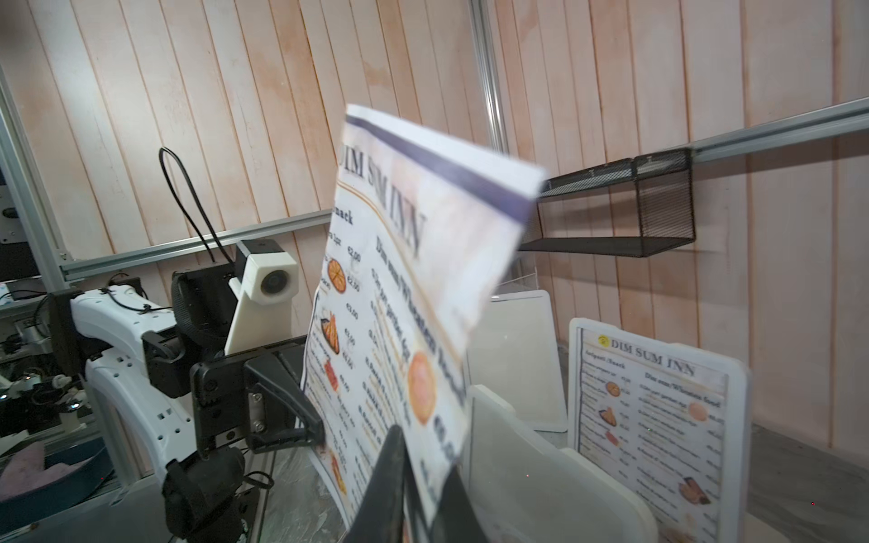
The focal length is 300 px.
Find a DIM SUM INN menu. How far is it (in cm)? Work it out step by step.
Location: (659, 398)
Opposite edges: (570, 429), (748, 434)
Size in the image = √((748 - 570)² + (434 - 429)²) = 178 px
Actual size ≈ 17.8 cm
Depth = focal length · actual size / size in the image = 300 · 17.8 / 178 = 30.0 cm
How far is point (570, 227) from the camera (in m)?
0.706
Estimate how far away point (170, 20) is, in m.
0.618
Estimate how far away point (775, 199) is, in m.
0.411
